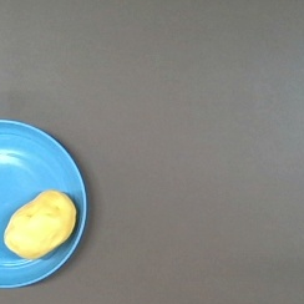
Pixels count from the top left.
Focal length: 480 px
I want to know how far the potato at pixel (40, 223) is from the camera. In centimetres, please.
~54.1 centimetres
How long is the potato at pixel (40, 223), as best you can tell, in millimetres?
~88 millimetres
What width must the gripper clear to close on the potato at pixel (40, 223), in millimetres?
~60 millimetres
